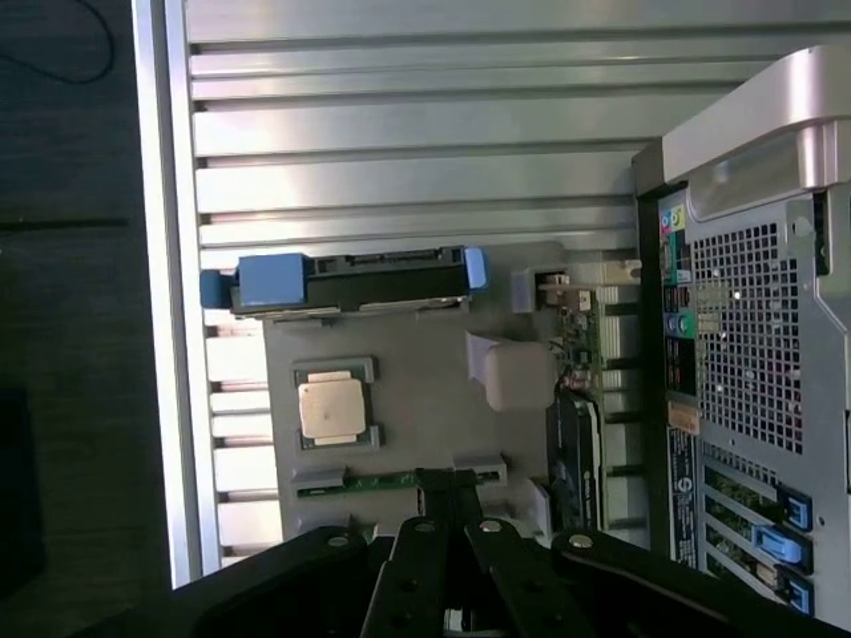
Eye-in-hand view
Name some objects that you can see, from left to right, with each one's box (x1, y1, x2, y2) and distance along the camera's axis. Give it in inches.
green circuit board: [297, 471, 416, 497], 14.1 in
green circuit board: [558, 290, 601, 400], 12.4 in

